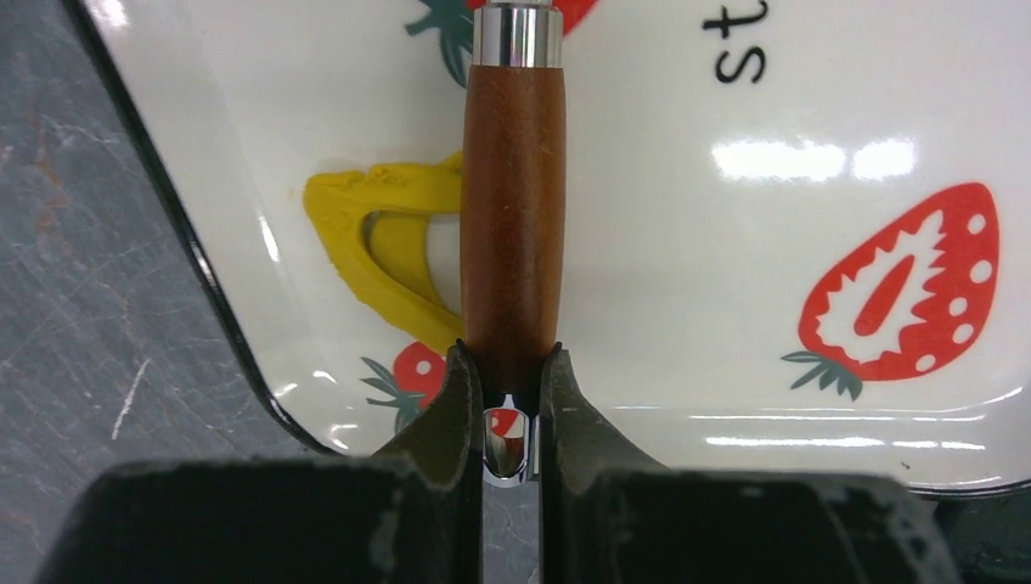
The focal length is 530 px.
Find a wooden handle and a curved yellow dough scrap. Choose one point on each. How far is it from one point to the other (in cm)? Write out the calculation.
Wooden handle: at (513, 164), depth ~ 11.6 cm
Curved yellow dough scrap: at (370, 207), depth ~ 15.4 cm
Difference in the image plane ~ 4.3 cm
Depth difference = 15.4 - 11.6 = 3.8 cm
Straight-line distance = sqrt(difference in the image plane**2 + depth difference**2) = sqrt(4.3**2 + 3.8**2) = 5.7 cm
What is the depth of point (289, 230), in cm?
16.8
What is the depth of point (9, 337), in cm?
22.8
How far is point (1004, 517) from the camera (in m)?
0.18
